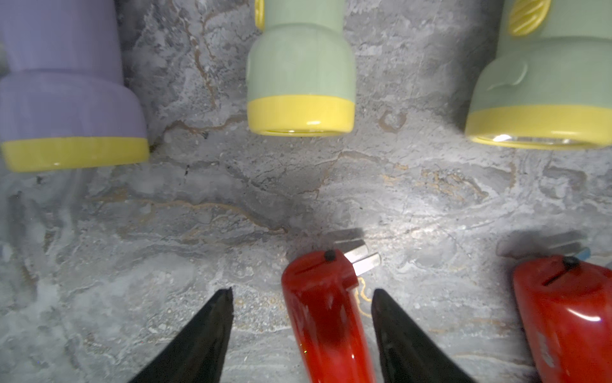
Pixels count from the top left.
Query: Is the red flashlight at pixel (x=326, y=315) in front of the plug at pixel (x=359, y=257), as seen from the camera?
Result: Yep
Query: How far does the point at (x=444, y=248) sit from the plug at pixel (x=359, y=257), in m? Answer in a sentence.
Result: The distance of the plug at pixel (x=359, y=257) from the point at (x=444, y=248) is about 0.051 metres.
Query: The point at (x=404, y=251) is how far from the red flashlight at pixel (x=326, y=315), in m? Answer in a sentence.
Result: The point at (x=404, y=251) lies at a distance from the red flashlight at pixel (x=326, y=315) of about 0.063 metres.
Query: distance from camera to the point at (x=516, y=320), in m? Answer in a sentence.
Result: From the look of it, the point at (x=516, y=320) is 0.137 metres from the camera.
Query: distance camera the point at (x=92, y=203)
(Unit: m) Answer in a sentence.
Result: From the lens, the point at (x=92, y=203) is about 0.129 metres away.
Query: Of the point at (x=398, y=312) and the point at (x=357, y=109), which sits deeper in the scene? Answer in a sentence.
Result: Of the point at (x=398, y=312) and the point at (x=357, y=109), the one farther from the camera is the point at (x=357, y=109).
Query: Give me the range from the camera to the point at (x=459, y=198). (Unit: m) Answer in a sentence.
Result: Measured from the camera, the point at (x=459, y=198) is 0.124 metres away.
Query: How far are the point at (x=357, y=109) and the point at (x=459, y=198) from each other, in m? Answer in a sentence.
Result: The point at (x=459, y=198) lies at a distance from the point at (x=357, y=109) of about 0.077 metres.
